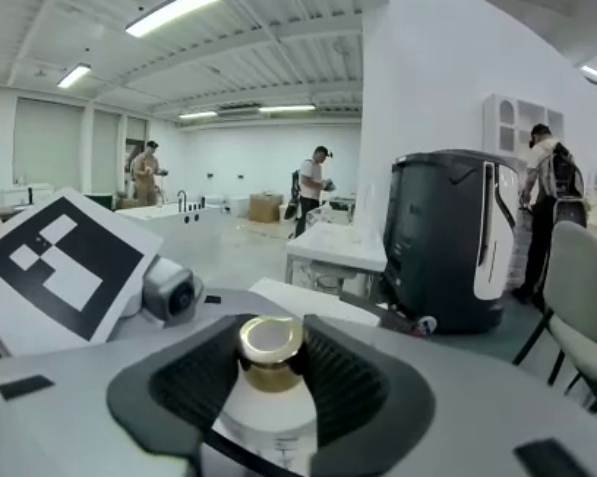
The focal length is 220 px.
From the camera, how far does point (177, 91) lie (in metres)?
3.594

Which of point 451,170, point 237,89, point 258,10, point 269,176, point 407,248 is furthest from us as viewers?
point 269,176

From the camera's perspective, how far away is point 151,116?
449.1 centimetres

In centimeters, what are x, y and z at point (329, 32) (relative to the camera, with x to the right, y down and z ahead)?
(39.2, -207.7, 171.8)

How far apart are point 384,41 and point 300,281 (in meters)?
2.325

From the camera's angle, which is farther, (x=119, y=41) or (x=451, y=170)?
(x=119, y=41)

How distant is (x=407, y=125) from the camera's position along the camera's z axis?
207.7 centimetres

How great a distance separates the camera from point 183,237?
2770 mm

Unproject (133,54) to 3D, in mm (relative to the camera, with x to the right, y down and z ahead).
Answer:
(-2357, -2656, 2033)

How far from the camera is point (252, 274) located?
2.650 metres

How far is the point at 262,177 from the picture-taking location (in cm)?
486.0

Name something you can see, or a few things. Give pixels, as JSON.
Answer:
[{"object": "bottle", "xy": [261, 425]}]

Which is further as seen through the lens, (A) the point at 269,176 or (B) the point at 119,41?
(A) the point at 269,176

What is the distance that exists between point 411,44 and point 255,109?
10.941ft

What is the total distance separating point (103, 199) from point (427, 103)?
600.4cm

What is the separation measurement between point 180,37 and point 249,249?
10.444ft

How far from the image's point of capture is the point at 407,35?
178.4 centimetres

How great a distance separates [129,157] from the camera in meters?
4.416
